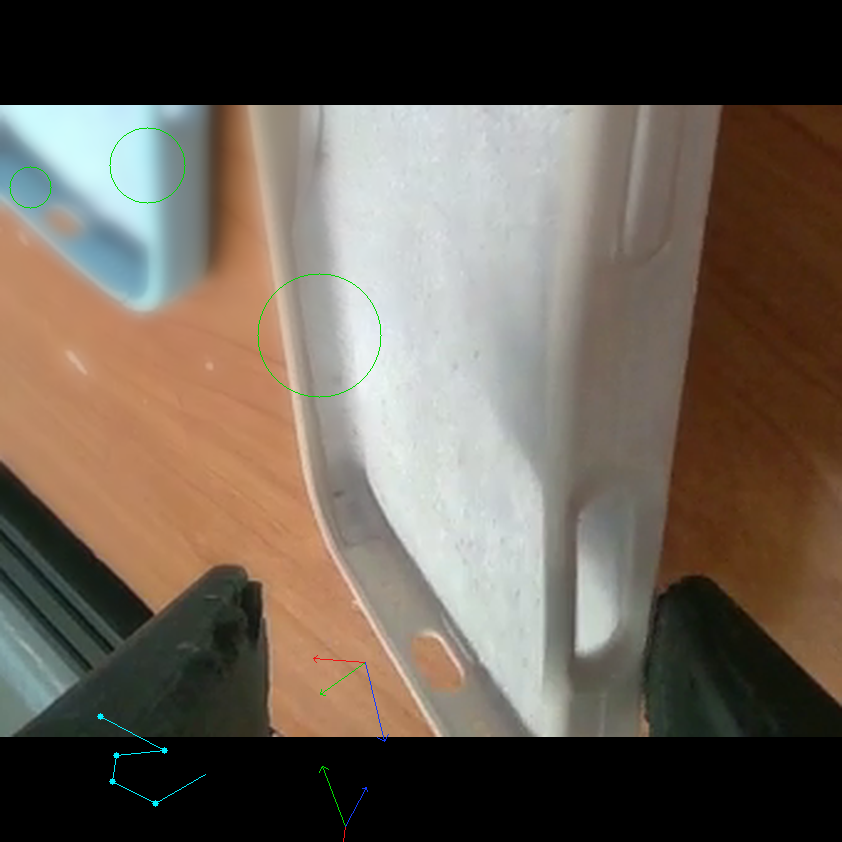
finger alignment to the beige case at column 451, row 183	left by 0.2 centimetres / up by 3.2 centimetres
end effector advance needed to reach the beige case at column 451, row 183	3.2 centimetres
